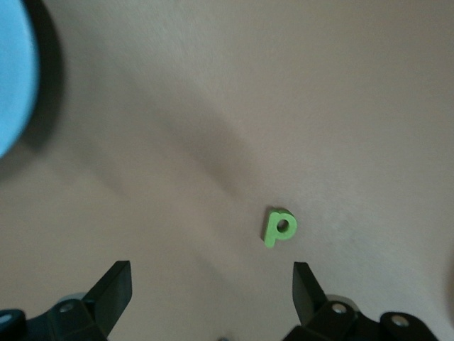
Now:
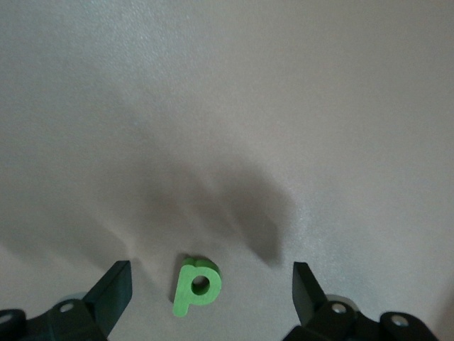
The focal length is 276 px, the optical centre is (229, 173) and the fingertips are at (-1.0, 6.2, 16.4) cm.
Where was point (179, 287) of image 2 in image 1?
[269, 227]
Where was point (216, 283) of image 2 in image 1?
[293, 224]
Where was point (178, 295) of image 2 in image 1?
[268, 233]
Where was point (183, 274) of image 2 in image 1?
[271, 218]
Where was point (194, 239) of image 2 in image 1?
[276, 196]
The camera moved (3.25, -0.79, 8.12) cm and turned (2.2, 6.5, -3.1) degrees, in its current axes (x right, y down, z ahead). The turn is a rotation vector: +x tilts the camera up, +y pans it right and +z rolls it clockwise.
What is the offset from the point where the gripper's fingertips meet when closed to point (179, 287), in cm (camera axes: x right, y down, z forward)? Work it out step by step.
Same point in image 1: (269, 227)
Lens distortion: small
Without the rotation = (269, 227) rotated by (-2.2, -6.5, 3.1) degrees = (234, 239)
Parallax in x = 234 - 179 = 55 px
Pixels from centre = 234 - 229 = 5 px
Depth = (focal length * move right - pixels from centre * move ahead) / parallax = (276 * 3.25 - 5 * 8.12) / 55 = (897 - 40.6) / 55 = 856.4 / 55 = 15.6 cm
Right of the camera = (x - centre x) * depth / focal length = (179 - 229) * 15.6 / 276 = -2.8 cm
Down from the camera = (y - centre y) * depth / focal length = (287 - 173) * 15.6 / 276 = 6.4 cm
From the fingertips = (right, down, depth) - fingertips = (-2.8, 6.4, 15.6) - (-1.0, 6.2, 16.4) = (-1.8, 0.2, -0.8) cm
Between the fingers? yes
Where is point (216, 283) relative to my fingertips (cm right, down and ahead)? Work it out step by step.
Same point in image 1: (293, 224)
Lens distortion: small
Without the rotation = (293, 224) rotated by (-2.2, -6.5, 3.1) degrees = (258, 236)
Parallax in y = 236 - 283 = -47 px
Pixels from centre = 236 - 173 = 63 px
Depth = (focal length * move down - pixels from centre * move ahead) / parallax = (276 * (-0.79) - 63 * 8.12) / (-47) = (-218.04 - 511.56) / (-47) = -729.6 / (-47) = 15.5 cm
Right of the camera = (x - centre x) * depth / focal length = (216 - 229) * 15.5 / 276 = -0.7 cm
Down from the camera = (y - centre y) * depth / focal length = (283 - 173) * 15.5 / 276 = 6.2 cm
From the fingertips = (right, down, depth) - fingertips = (-0.7, 6.2, 15.5) - (-1.0, 6.2, 16.4) = (0.3, 0.0, -0.9) cm
Between the fingers? yes
